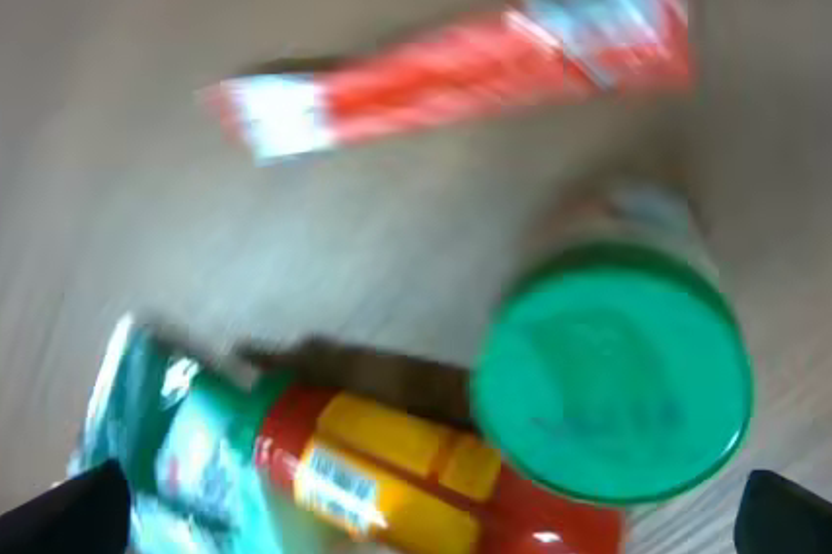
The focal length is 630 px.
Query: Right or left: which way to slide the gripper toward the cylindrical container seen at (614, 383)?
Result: Right
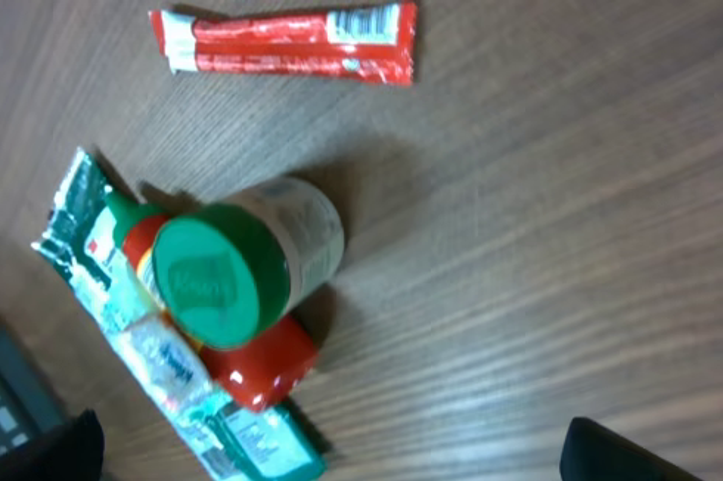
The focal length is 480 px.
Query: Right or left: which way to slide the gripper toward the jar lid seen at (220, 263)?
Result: Left
